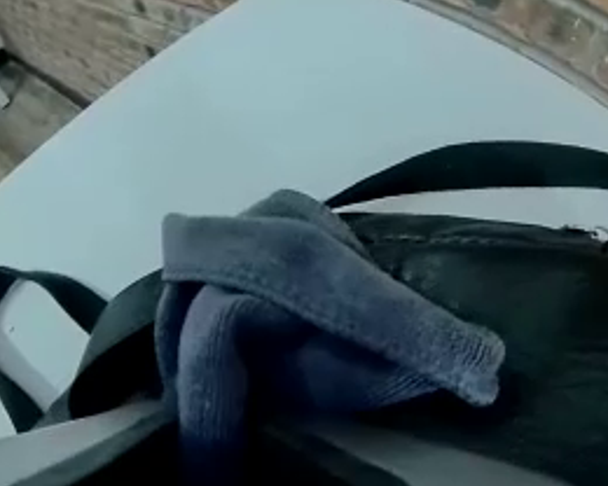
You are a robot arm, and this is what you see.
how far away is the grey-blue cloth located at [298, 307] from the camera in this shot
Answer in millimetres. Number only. 104
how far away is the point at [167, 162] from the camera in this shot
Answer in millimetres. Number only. 213
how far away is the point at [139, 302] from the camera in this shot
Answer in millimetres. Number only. 132
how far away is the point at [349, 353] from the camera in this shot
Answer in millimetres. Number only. 106
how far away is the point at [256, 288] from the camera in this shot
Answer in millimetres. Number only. 104
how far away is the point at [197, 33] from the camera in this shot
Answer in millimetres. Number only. 279
